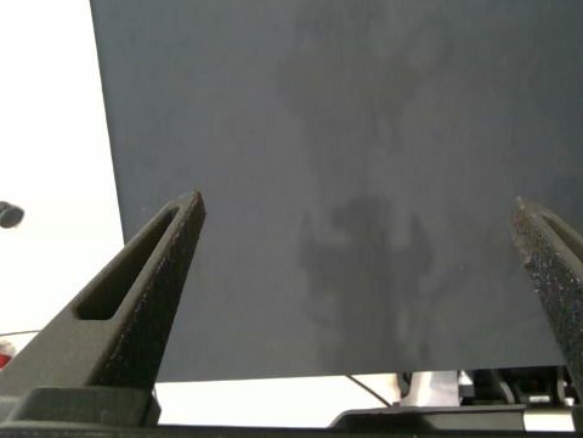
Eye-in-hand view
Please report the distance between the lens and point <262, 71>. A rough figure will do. 41 cm
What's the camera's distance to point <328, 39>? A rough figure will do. 39 cm
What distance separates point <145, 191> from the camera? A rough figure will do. 44 cm
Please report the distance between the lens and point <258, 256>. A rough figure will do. 43 cm
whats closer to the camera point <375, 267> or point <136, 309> point <136, 309>
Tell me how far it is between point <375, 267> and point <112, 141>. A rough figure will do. 31 cm
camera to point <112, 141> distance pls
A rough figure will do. 44 cm
